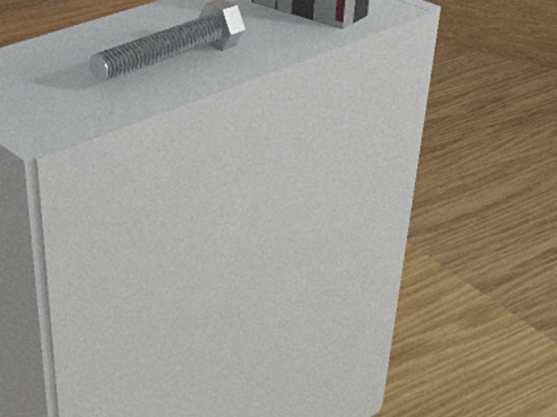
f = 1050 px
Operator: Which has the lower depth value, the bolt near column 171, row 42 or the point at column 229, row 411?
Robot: The bolt near column 171, row 42
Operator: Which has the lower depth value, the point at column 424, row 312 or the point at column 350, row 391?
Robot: The point at column 350, row 391
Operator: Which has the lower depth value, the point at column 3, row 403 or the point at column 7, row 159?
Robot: The point at column 7, row 159
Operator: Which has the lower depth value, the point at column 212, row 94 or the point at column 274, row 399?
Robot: The point at column 212, row 94
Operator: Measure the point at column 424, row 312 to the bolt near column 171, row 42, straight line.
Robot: Roughly 23.3 inches
